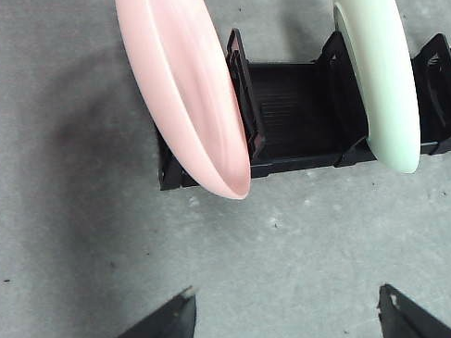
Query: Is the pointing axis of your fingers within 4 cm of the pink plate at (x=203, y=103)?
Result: no
